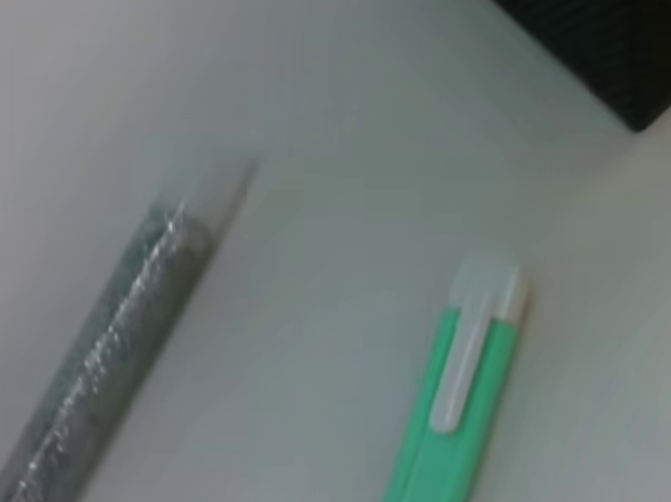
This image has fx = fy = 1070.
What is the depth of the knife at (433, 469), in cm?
20.1
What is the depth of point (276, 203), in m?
0.24
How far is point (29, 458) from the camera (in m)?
0.22
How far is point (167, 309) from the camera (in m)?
0.23
